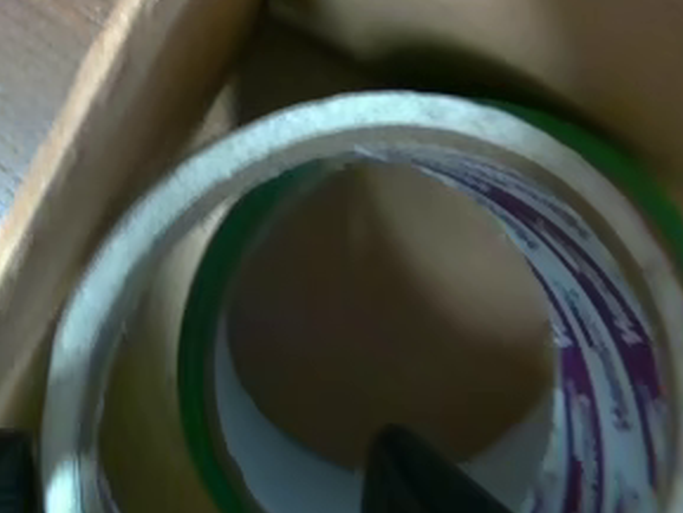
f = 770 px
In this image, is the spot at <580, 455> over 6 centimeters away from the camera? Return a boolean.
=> true
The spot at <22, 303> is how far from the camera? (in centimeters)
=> 8.3
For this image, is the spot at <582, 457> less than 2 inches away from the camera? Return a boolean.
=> false
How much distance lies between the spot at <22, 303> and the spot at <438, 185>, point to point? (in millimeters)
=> 113
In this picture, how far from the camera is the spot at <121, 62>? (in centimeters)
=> 7.5
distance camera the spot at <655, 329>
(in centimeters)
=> 12.0
